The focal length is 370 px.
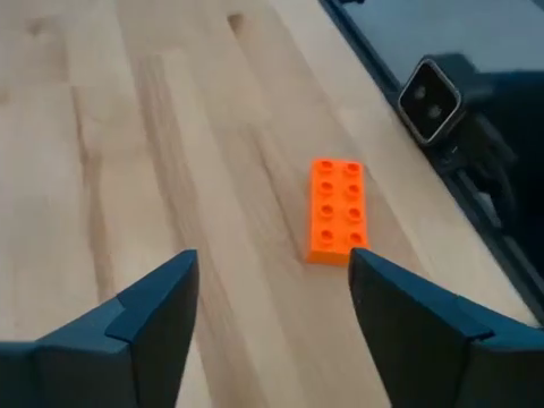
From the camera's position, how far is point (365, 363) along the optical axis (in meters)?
0.20

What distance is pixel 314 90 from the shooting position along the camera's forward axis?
308 millimetres

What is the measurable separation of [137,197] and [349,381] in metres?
0.17

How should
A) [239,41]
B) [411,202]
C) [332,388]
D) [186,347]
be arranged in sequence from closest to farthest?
[186,347]
[332,388]
[411,202]
[239,41]

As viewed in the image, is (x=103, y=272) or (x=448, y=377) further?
(x=103, y=272)

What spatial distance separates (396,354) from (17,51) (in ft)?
1.24

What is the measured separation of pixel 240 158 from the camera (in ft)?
0.87

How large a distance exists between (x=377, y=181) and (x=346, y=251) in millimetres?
70

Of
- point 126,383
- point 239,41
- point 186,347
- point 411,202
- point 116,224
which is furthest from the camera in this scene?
point 239,41

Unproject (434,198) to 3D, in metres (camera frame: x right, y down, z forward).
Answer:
(0.111, -0.003, 0.262)

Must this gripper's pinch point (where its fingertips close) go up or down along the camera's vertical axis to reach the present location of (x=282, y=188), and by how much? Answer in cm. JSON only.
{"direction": "up", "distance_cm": 3.1}

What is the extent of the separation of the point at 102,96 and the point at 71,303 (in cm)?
16.8

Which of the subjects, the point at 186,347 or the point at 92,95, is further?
the point at 92,95

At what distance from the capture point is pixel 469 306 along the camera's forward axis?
0.07 metres

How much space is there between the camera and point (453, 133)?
266 mm

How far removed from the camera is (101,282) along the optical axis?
0.688 feet

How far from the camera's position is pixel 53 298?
0.20 metres

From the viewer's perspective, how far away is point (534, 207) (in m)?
0.26

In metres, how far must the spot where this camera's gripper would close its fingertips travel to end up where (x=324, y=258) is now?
0.12

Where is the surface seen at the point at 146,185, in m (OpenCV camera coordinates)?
(-0.087, -0.013, 0.247)

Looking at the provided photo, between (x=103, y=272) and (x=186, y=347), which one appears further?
(x=103, y=272)

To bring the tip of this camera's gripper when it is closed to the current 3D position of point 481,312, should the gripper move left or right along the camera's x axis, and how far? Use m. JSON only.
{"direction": "right", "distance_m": 0.038}

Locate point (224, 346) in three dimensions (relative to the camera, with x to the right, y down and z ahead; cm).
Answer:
(-2.6, 7.8, 19.9)

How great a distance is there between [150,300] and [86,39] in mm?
333

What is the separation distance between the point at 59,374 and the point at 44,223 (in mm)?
223

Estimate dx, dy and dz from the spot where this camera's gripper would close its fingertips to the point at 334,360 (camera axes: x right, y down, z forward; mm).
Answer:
(33, 65, 91)

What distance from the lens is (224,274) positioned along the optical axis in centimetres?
22.0
